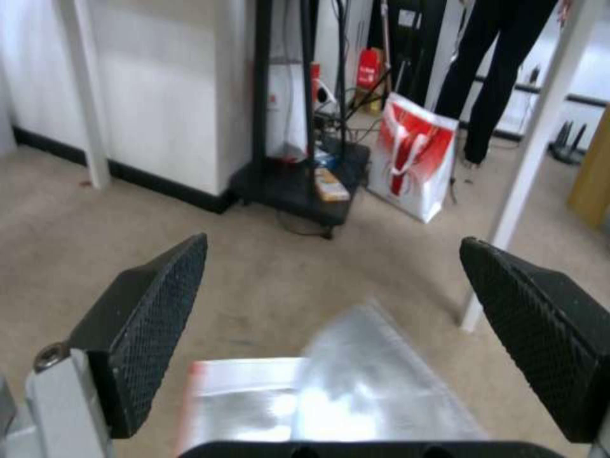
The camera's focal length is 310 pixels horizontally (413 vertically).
Question: Which of pixel (107, 392) and pixel (574, 111) is at the greater distance from the camera?
Answer: pixel (574, 111)

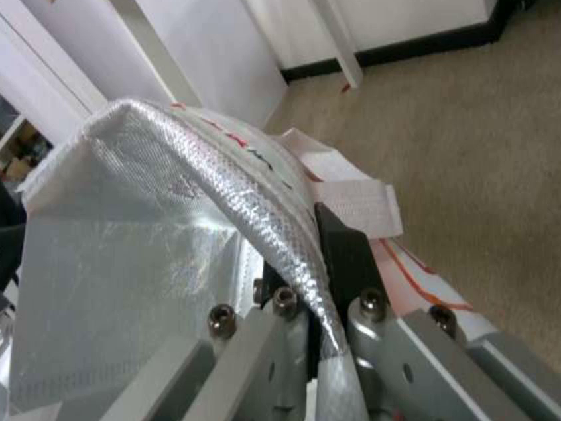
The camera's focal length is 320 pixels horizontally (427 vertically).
Question: Which of the white loop handle near (362, 201) and pixel (300, 203) is at the greater distance from the camera?
Answer: white loop handle near (362, 201)

